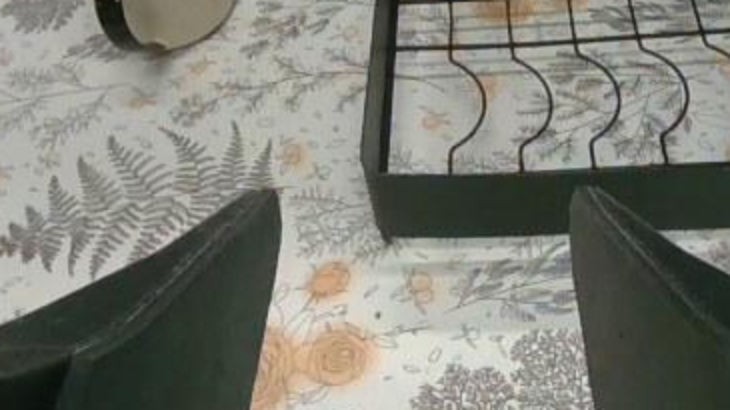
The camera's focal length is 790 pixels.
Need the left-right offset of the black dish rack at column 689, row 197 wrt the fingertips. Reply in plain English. My estimate is 11.4 cm right.
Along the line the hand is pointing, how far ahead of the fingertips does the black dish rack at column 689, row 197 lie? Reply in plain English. It's 10.8 cm.
